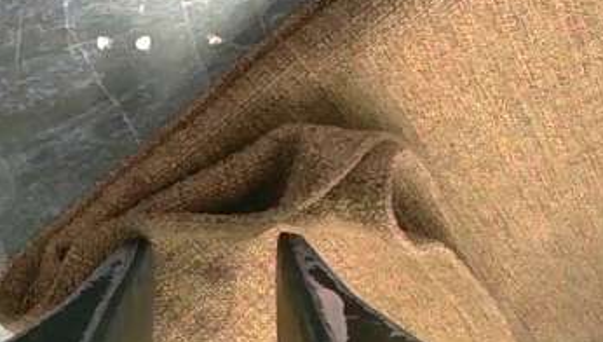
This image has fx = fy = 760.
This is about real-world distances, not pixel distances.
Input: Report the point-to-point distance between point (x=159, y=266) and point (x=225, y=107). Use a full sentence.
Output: The actual distance between point (x=159, y=266) and point (x=225, y=107) is close to 3.4 centimeters.
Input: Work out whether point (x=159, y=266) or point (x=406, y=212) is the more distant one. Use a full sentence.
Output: Between point (x=159, y=266) and point (x=406, y=212), the more distant from the lens is point (x=406, y=212).
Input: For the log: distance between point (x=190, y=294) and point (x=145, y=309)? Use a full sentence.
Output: The actual distance between point (x=190, y=294) and point (x=145, y=309) is close to 2.9 centimeters.
